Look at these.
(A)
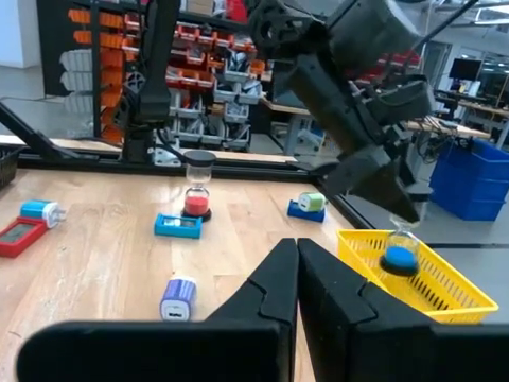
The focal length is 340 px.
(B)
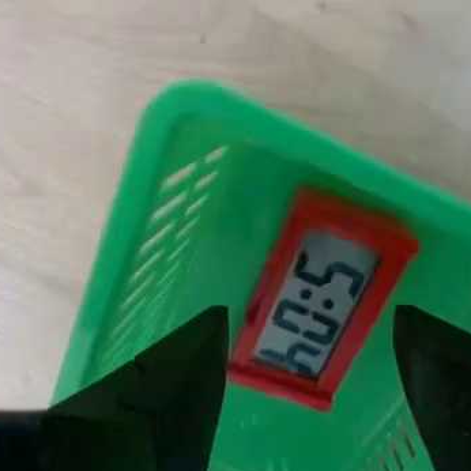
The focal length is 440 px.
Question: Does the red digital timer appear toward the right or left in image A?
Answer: Left.

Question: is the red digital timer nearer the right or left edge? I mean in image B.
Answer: Right.

